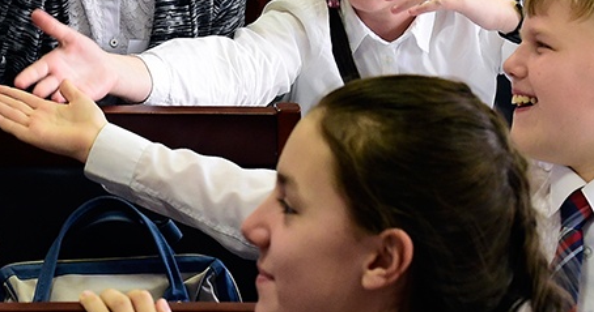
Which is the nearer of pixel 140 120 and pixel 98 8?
pixel 140 120

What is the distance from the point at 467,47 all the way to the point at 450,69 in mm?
52

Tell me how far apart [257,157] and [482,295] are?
0.89 metres

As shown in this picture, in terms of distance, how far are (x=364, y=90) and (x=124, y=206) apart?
1.67 ft

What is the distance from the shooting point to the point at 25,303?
1.46 meters

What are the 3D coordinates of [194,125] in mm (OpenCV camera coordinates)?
(-148, -43, 2186)

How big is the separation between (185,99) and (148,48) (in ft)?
0.98

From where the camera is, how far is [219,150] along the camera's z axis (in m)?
2.19

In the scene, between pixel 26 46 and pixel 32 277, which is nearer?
pixel 32 277

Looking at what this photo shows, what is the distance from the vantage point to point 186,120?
2.18 metres

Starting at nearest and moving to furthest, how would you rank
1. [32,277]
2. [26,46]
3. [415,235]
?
1. [415,235]
2. [32,277]
3. [26,46]

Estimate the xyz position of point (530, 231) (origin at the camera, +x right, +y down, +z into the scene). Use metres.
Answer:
(0.21, 0.07, 1.38)

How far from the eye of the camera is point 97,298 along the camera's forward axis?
58.5 inches

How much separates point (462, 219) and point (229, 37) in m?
1.44

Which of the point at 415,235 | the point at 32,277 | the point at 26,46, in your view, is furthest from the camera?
the point at 26,46

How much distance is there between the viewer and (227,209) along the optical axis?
2.00m

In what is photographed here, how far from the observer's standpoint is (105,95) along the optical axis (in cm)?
234

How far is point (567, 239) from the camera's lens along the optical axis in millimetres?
1979

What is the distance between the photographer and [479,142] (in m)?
1.34

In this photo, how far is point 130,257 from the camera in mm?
1911

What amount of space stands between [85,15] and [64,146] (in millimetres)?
737

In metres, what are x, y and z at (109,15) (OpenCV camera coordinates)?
(-0.34, -0.26, 2.75)

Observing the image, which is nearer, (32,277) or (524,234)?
(524,234)
